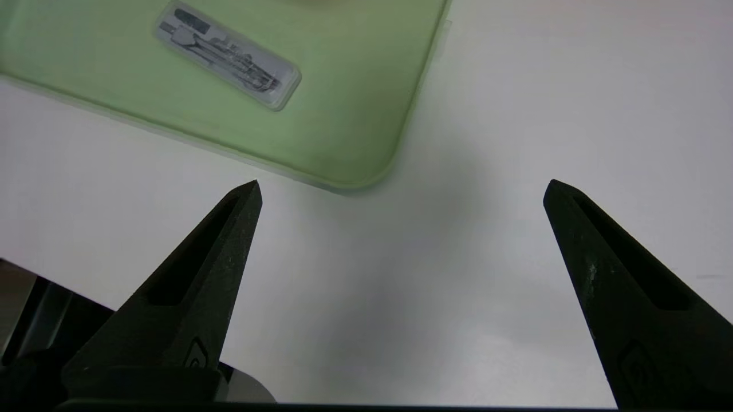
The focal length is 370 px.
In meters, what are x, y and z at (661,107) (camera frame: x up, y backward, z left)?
(0.065, -0.236, -0.187)

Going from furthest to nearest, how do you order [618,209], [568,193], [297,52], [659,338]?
[297,52]
[618,209]
[568,193]
[659,338]

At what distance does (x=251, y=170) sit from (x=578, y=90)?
0.235m

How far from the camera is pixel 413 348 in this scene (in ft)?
0.801

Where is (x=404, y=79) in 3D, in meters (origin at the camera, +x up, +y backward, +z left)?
(0.092, -0.265, -0.025)

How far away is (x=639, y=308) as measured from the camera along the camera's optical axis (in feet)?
0.240

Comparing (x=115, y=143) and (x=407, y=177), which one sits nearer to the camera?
(x=407, y=177)

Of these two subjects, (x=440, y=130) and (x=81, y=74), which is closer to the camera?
(x=440, y=130)

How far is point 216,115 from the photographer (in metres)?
0.286

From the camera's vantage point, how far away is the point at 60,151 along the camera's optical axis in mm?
310

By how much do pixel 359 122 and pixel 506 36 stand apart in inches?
4.68

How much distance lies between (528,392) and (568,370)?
0.092 ft

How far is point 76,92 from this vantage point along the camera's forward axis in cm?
31.1

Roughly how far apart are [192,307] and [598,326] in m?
0.091

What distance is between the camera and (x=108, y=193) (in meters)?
0.298

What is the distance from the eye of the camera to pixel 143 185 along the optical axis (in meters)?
0.293

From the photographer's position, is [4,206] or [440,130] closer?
[440,130]

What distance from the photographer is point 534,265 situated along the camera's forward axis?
23.8cm

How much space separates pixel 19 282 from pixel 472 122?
510mm

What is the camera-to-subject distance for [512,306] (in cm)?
23.7

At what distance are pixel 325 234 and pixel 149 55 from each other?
0.694 feet

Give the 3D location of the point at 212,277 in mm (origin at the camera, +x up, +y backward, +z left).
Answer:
(-15, -82, 35)

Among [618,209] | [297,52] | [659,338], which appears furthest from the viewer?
[297,52]
